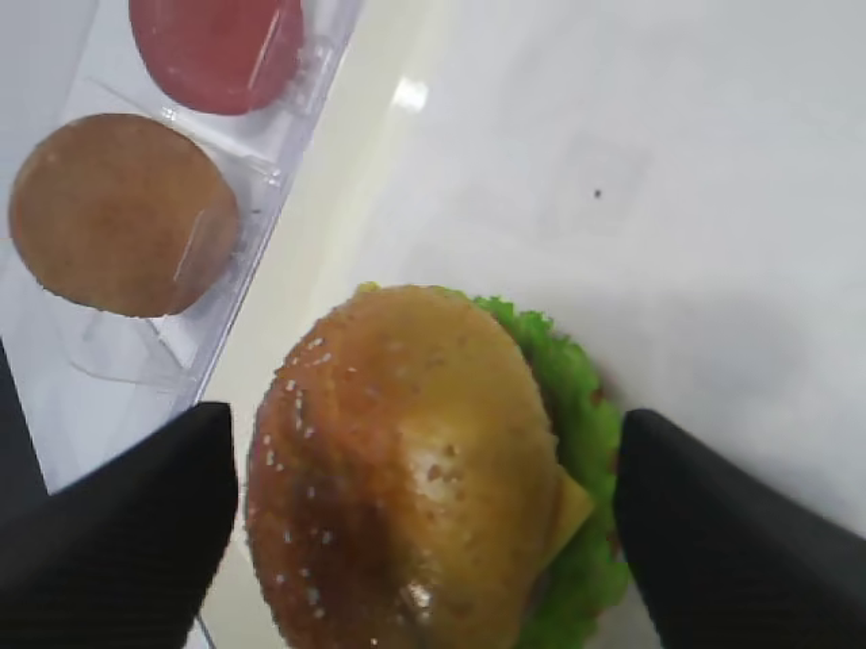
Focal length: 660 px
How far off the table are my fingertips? 69 mm.
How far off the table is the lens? 158 mm.
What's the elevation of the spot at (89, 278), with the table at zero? 61 mm.
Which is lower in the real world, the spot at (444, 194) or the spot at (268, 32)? The spot at (444, 194).
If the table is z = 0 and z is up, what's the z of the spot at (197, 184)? 29 mm.
